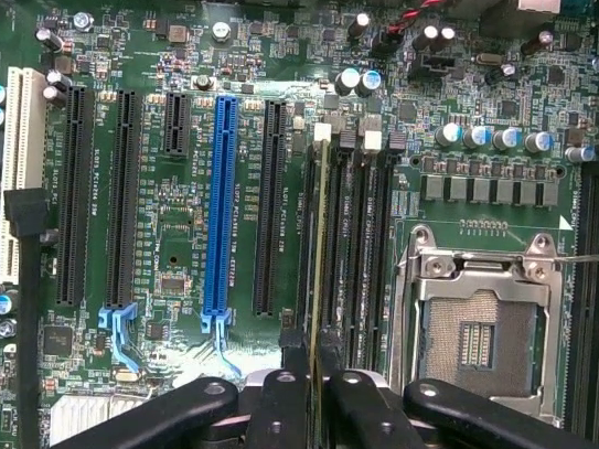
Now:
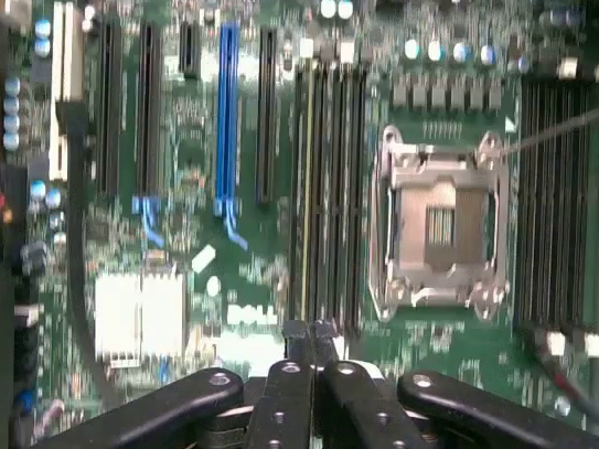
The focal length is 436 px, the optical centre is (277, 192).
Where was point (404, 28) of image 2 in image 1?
[442, 103]
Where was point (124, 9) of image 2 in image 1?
[98, 69]
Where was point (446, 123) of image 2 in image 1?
[488, 219]
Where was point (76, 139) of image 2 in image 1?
[30, 238]
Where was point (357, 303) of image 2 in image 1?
hidden
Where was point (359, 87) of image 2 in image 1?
[384, 176]
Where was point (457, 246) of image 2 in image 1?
[496, 369]
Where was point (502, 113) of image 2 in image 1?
[557, 209]
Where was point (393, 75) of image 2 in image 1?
[426, 161]
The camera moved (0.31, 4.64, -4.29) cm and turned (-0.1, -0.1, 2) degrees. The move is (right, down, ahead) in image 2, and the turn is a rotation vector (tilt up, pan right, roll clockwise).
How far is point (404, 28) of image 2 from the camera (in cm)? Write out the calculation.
In image 1: (442, 103)
Lens distortion: small
With the camera's turn undone = (442, 103) rotated by (0.1, 0.1, -2) degrees = (440, 96)
Parallax in y = 96 - 28 = 68 px
Pixels from centre = 96 - 192 = -96 px
Depth = (focal length * move down - pixels from centre * move ahead) / parallax = (436 * 4.64 - (-96) * (-4.29)) / 68 = (2023.04 - 411.84) / 68 = 1611.2 / 68 = 23.7 cm
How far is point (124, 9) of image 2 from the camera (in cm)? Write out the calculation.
In image 1: (98, 69)
Lens distortion: small
With the camera's turn undone = (98, 69) rotated by (0.1, 0.1, -2) degrees = (95, 75)
Parallax in y = 75 - 9 = 66 px
Pixels from centre = 75 - 192 = -117 px
Depth = (focal length * move down - pixels from centre * move ahead) / parallax = (436 * 4.64 - (-117) * (-4.29)) / 66 = (2023.04 - 501.93) / 66 = 1521.11 / 66 = 23.0 cm
